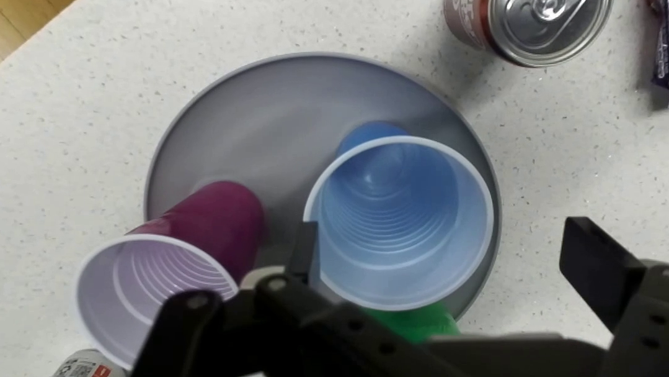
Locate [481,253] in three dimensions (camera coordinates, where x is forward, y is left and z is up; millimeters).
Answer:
(221, -73, -32)

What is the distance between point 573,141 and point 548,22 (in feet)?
0.507

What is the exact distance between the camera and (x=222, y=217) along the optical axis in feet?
0.933

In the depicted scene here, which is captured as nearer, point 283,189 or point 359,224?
point 359,224

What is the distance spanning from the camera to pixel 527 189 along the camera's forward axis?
13.25 inches

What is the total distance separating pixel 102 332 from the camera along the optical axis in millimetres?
258

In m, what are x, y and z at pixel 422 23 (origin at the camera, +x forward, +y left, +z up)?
(0.295, -0.058, 0.108)

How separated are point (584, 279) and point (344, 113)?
206 mm

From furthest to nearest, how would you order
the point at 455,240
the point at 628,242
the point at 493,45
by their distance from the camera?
1. the point at 628,242
2. the point at 455,240
3. the point at 493,45

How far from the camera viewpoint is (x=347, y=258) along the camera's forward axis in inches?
10.18

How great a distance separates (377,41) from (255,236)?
6.18 inches

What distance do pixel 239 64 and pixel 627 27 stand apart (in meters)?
0.259

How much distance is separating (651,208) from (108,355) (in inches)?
15.17

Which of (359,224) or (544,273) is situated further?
(544,273)

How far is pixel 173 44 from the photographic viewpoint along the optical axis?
309 millimetres

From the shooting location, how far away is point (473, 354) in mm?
89

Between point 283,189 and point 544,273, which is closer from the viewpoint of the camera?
point 283,189

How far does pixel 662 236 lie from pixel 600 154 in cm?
9.2

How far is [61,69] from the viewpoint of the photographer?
31.9 cm

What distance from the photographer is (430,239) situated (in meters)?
0.265

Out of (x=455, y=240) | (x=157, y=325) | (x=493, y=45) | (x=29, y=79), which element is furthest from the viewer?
(x=29, y=79)

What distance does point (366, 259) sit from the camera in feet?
0.864

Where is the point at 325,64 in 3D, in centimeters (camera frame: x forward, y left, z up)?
(29.8, 0.6, 8.2)
